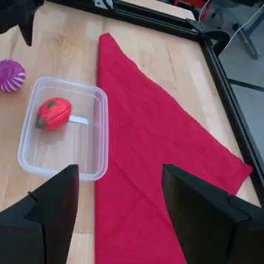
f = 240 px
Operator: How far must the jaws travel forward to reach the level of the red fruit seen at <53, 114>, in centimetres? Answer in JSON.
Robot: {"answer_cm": 25.2}
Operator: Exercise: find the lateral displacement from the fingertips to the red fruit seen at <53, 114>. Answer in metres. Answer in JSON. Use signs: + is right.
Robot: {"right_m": -0.077}
